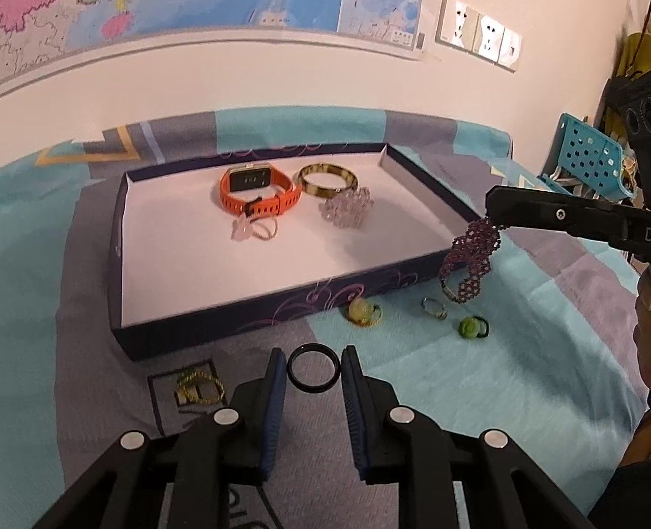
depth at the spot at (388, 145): 35.7cm
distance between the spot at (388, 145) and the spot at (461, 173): 12.7cm
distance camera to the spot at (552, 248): 31.0cm
